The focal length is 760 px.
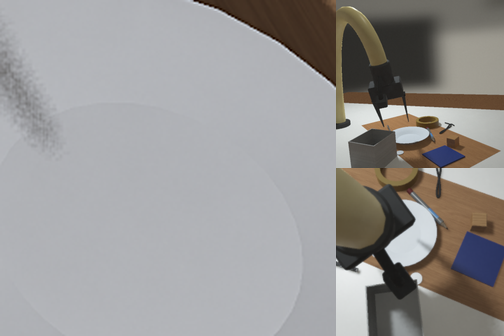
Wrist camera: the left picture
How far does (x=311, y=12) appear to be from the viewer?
0.168 m

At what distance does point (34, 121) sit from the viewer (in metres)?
0.197

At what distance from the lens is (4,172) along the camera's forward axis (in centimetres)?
20.8

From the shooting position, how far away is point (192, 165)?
0.625 ft

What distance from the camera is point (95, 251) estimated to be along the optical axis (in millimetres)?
212

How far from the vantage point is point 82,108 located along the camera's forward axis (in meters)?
0.192
